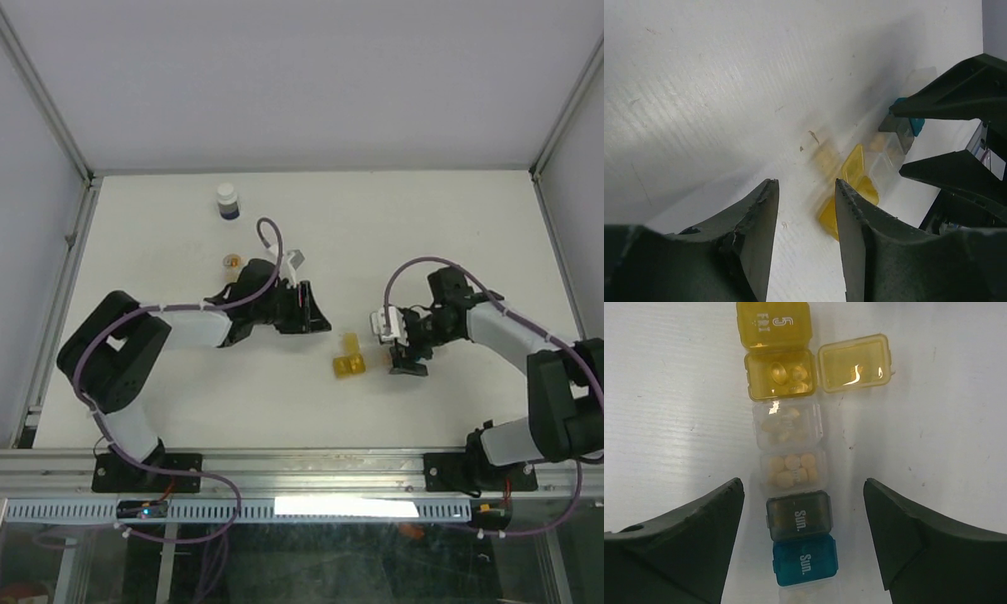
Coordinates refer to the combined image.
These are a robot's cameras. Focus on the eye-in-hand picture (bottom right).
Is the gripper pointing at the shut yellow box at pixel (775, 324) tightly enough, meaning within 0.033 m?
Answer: no
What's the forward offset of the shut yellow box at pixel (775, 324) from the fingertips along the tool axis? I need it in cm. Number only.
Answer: 6.3
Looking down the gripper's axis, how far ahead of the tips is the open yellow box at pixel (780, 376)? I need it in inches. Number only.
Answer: 1.7
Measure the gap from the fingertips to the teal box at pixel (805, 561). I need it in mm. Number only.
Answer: 48
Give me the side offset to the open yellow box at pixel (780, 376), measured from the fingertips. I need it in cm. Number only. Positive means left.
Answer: +1.4
